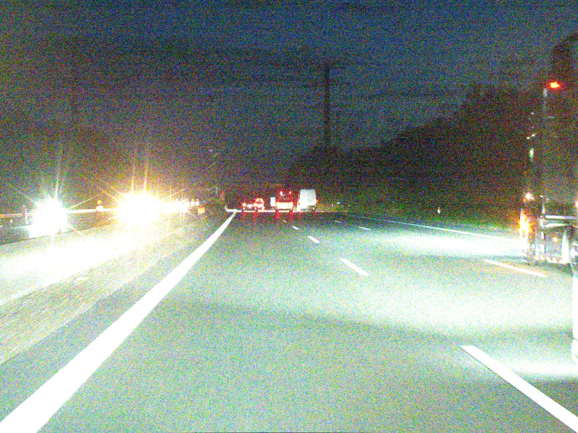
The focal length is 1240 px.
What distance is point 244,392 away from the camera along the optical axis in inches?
375

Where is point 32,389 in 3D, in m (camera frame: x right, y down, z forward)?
(-2.00, 1.34, 9.61)

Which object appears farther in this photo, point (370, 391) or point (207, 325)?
point (207, 325)

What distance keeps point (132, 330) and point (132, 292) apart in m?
5.24

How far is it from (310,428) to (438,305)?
30.9 feet

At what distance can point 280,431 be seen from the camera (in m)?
7.99

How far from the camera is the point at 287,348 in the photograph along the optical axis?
486 inches

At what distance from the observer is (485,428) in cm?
819

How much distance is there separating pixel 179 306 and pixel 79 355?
530cm

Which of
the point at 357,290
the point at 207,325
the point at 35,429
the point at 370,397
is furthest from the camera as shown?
the point at 357,290

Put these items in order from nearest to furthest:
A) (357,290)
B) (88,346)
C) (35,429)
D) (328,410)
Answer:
(35,429)
(328,410)
(88,346)
(357,290)

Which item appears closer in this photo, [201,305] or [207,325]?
[207,325]

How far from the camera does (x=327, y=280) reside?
22.1 metres

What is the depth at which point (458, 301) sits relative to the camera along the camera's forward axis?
18.0 metres

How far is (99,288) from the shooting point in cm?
1986

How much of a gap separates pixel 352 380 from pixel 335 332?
12.0 ft

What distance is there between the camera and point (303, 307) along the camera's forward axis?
54.8 ft

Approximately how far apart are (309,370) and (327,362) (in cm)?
61

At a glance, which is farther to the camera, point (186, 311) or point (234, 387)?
point (186, 311)

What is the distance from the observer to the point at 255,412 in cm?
870

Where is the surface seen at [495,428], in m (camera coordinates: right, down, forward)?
(1.37, 1.40, 8.25)

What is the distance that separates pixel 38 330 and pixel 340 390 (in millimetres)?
5191

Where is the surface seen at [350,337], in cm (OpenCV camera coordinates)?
(67, 130, 1347)
